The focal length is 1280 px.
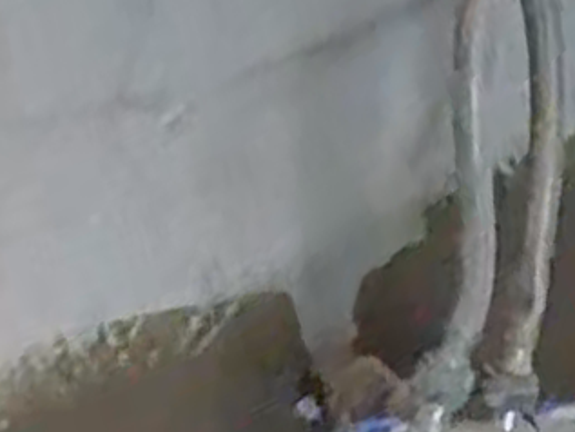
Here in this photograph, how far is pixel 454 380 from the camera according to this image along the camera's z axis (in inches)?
20.29

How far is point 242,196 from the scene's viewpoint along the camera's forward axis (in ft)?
1.885

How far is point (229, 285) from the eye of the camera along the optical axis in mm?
573

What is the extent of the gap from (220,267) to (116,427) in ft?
0.278

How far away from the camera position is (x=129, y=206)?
544 millimetres

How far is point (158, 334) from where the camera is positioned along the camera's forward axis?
1.838 ft

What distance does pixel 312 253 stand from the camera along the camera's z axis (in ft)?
1.949

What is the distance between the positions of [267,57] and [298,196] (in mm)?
66

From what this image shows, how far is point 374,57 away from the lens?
23.00 inches

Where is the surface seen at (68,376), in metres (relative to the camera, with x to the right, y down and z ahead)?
(-0.094, 0.069, 0.542)

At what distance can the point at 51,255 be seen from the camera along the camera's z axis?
529 mm

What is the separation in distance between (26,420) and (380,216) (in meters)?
0.190

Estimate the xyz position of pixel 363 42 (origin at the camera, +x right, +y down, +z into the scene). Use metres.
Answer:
(0.034, -0.077, 0.580)

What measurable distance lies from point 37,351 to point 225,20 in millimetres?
163

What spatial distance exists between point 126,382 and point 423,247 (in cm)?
15.9

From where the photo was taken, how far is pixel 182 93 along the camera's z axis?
0.550 metres

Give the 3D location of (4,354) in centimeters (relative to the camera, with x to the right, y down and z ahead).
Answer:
(-11.8, 5.8, 52.5)

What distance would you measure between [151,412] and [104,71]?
0.508ft
